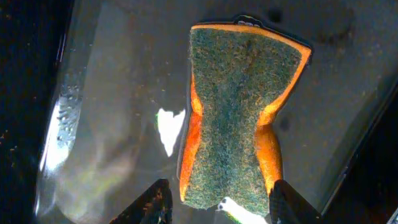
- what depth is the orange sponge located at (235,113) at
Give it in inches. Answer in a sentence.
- The orange sponge located at (235,113) is at a depth of 4.6 inches.
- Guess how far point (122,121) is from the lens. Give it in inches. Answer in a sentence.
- Point (122,121) appears at a camera distance of 6.3 inches.
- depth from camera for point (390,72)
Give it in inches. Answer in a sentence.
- Point (390,72) has a depth from the camera of 4.8 inches.
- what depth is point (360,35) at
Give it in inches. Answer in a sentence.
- The range from the camera to point (360,35) is 4.8 inches.
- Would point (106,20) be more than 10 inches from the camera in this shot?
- no
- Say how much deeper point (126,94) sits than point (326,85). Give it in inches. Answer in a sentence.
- The depth of point (126,94) exceeds that of point (326,85) by 0.9 inches.
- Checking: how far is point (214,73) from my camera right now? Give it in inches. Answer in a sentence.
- The camera's distance to point (214,73) comes out to 4.5 inches.
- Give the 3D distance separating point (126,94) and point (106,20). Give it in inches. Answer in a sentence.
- Measured point to point, point (126,94) and point (106,20) are 1.7 inches apart.
